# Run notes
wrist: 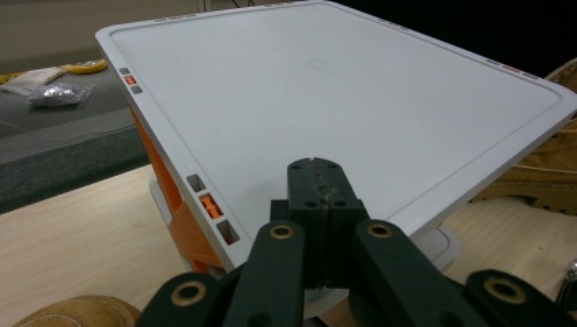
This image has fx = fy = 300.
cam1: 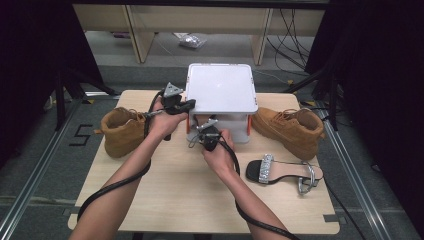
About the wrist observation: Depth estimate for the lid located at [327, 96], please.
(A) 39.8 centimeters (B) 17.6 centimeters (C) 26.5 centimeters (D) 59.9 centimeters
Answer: (B)
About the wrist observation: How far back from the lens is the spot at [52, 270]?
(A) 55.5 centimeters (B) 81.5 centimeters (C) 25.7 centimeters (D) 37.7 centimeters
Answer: (C)
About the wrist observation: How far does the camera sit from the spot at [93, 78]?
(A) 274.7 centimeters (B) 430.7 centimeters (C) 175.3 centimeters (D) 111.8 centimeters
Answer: (C)
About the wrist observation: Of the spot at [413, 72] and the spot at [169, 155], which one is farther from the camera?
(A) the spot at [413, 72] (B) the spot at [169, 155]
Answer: (A)
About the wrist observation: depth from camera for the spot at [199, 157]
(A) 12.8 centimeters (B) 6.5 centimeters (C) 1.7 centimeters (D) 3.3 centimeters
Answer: (A)
